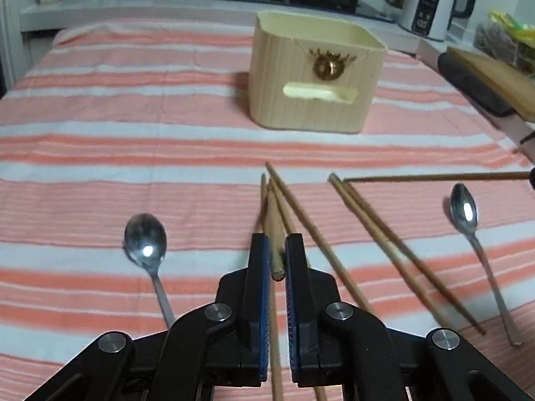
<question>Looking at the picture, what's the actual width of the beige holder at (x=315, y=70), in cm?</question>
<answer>about 16.2 cm</answer>
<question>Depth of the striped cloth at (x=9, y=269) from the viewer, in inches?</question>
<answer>about 8.4 in</answer>
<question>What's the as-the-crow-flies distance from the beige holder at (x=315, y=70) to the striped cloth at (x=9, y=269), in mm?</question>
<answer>about 382 mm</answer>
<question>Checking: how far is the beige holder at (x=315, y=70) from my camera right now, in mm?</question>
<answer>about 398 mm</answer>
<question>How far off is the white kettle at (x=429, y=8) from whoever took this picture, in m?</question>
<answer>about 0.765 m</answer>
